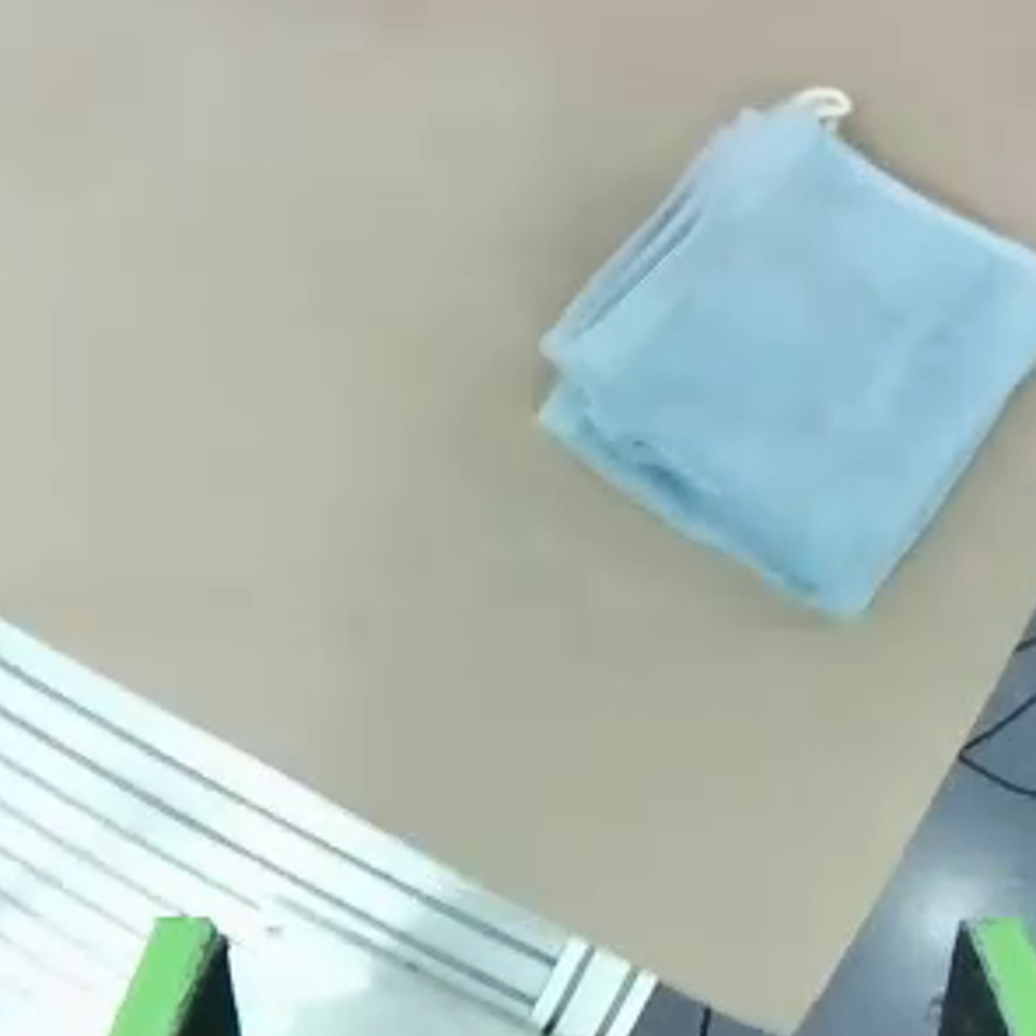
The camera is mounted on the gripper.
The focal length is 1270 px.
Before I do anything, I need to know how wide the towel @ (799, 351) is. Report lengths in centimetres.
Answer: 18.1cm
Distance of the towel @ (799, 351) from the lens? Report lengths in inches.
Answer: 21.3in
